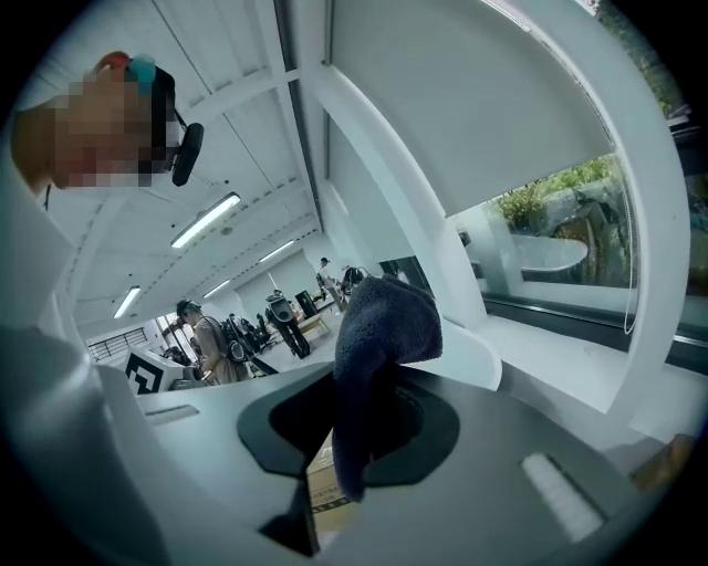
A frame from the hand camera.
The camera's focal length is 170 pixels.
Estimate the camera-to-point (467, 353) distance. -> Estimated at 0.832 m.
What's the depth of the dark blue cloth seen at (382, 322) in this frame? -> The camera is 0.085 m from the dark blue cloth seen at (382, 322).
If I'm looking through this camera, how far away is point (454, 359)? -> Maybe 0.991 m.
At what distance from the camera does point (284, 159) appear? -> Estimated at 1.932 m.
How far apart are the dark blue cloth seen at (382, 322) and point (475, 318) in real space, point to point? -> Close to 1.103 m.
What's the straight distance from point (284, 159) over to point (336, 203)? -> ~1.009 m
